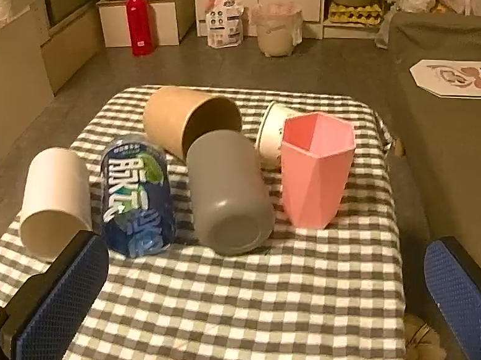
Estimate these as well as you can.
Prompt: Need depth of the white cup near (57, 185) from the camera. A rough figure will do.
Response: 30 cm

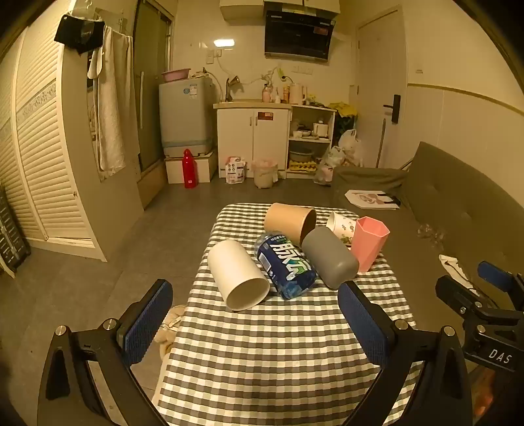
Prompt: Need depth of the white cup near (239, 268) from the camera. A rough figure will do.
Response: 28 cm

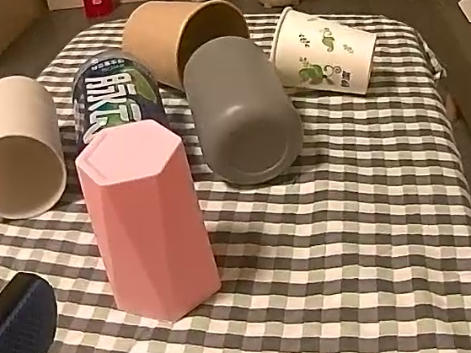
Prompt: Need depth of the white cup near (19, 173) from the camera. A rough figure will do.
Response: 33 cm

